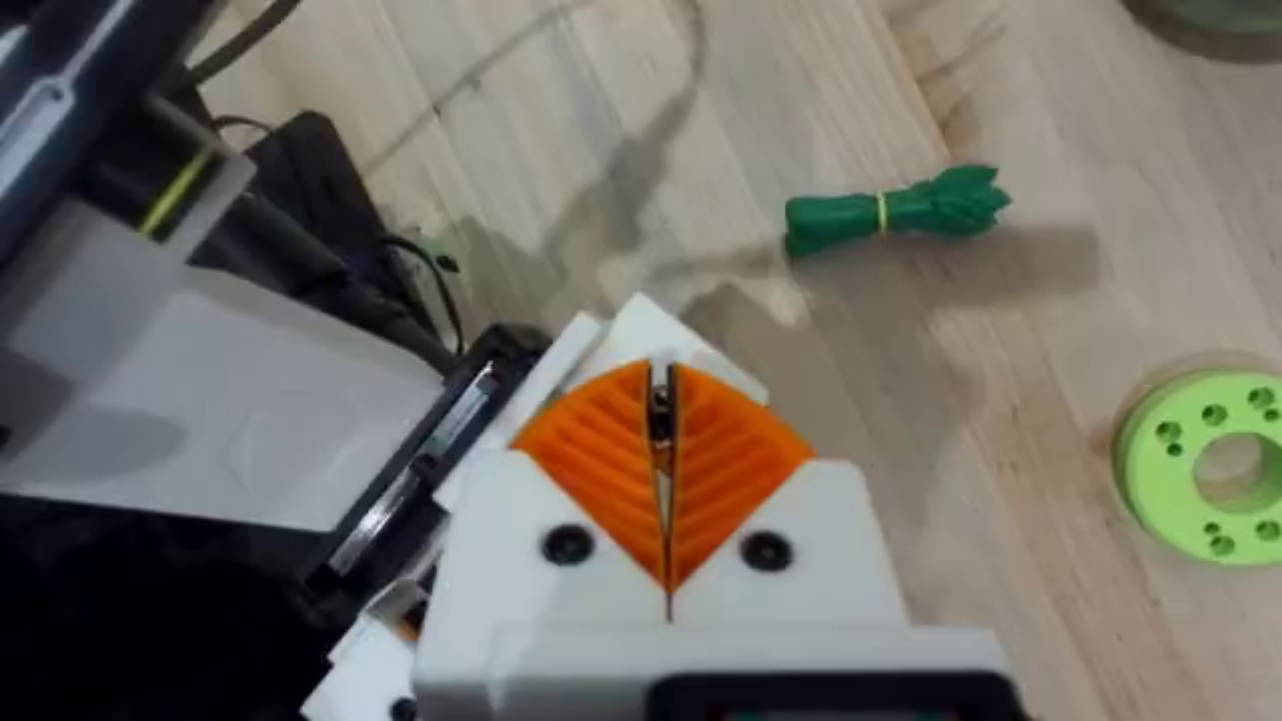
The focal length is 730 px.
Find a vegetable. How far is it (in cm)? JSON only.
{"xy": [892, 209], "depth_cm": 33.8}
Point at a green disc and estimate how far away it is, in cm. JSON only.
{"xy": [1206, 465], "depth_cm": 34.4}
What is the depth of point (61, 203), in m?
0.118
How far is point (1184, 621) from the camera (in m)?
0.357
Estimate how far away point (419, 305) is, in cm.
42.5
